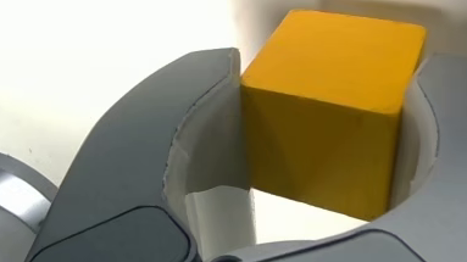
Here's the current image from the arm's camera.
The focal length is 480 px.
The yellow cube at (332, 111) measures 3.5 cm across.
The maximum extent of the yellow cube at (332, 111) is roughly 5.0 cm.
